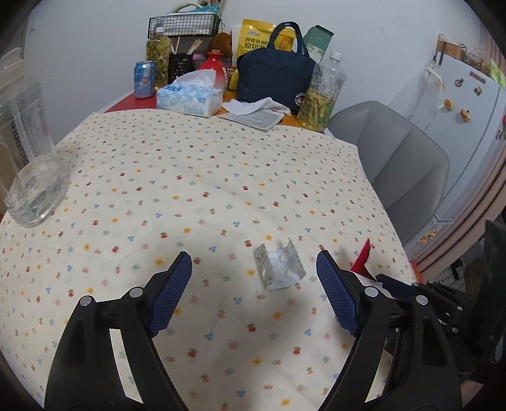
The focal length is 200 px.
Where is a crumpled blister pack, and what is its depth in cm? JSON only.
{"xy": [278, 267], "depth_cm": 17.7}
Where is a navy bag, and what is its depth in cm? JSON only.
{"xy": [275, 79], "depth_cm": 45.1}
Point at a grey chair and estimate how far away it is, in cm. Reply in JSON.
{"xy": [395, 157], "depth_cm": 50.5}
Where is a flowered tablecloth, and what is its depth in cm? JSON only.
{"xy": [202, 189], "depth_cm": 23.7}
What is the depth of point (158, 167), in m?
0.250
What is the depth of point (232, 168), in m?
0.283
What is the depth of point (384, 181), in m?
0.536
